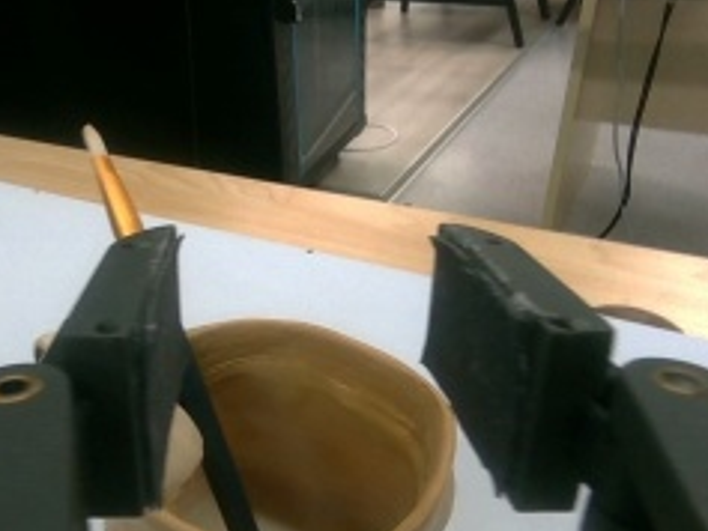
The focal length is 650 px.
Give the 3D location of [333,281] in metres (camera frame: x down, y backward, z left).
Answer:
(0.008, -0.318, 0.011)

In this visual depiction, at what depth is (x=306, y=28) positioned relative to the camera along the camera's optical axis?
1.613 meters

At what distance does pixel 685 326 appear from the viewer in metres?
0.319

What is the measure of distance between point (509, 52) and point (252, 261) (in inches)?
115.45

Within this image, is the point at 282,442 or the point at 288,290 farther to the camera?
the point at 288,290

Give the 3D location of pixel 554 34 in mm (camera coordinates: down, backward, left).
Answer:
(-1071, -3224, -910)

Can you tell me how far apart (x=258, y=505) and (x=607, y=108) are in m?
1.348

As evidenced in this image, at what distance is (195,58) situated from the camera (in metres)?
1.297

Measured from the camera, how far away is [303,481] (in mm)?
185

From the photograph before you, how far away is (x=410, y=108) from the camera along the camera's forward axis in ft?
8.132

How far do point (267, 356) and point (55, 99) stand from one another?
1409mm

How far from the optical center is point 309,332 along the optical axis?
0.534ft

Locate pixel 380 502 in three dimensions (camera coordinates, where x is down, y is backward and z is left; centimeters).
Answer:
(6.2, -16.8, -0.7)

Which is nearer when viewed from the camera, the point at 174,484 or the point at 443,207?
the point at 174,484

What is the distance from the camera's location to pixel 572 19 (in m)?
3.443

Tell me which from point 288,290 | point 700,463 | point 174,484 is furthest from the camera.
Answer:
point 288,290

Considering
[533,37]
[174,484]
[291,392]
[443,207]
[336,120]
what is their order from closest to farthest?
1. [174,484]
2. [291,392]
3. [443,207]
4. [336,120]
5. [533,37]

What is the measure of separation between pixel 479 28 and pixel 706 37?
228.8 cm

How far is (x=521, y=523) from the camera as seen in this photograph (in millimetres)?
206

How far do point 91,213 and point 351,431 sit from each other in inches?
10.94

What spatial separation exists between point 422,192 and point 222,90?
72.6 centimetres

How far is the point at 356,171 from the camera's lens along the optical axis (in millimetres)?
2034

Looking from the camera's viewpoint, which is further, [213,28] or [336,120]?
[336,120]
